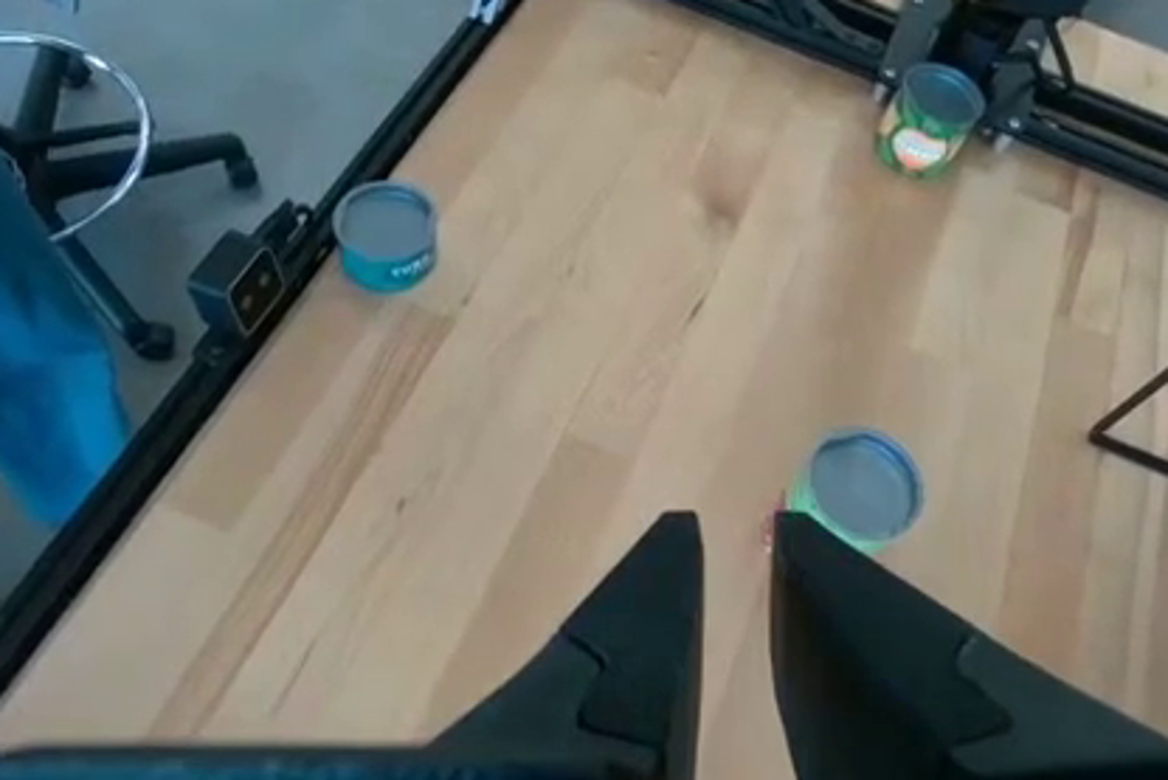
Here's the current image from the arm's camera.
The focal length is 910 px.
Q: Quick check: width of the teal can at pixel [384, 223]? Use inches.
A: approximately 2.4 inches
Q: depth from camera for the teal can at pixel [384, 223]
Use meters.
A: approximately 0.580 meters
